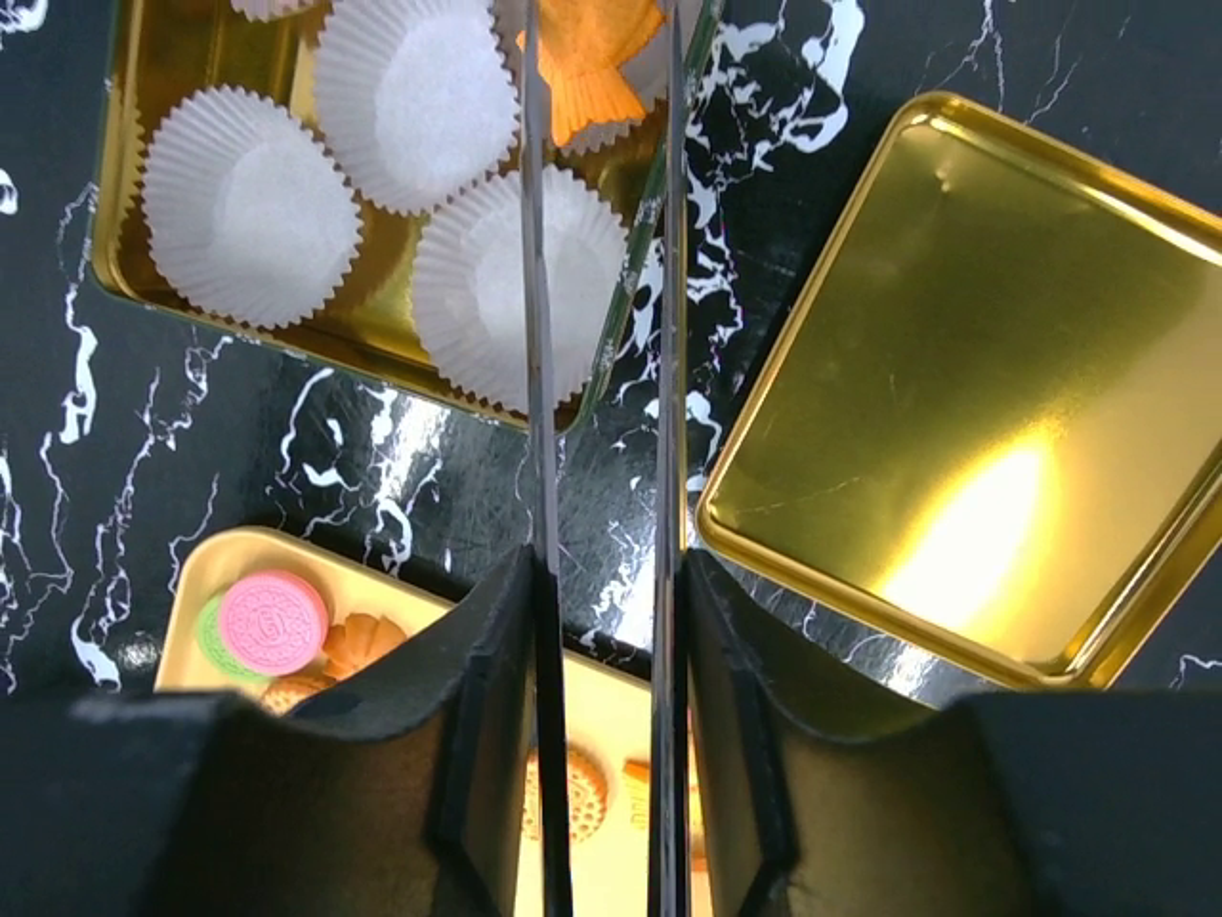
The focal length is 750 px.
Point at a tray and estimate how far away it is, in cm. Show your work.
Pixel: (974, 453)
Edges: (904, 638), (1123, 173)
Size in the image = sqrt((1123 - 904)^2 + (638 - 173)^2) = 514 px
Actual size ≈ 18.2 cm
Distance from the camera = focal length * actual size / size in the image = 750 * 18.2 / 514 = 26.6 cm
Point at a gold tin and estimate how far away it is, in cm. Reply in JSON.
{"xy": [604, 702], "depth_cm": 31.8}
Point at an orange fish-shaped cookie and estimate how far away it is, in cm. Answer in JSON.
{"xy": [587, 37], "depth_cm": 23.0}
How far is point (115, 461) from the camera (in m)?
0.316
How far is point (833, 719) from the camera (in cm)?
6.6
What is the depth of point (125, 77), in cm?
22.8
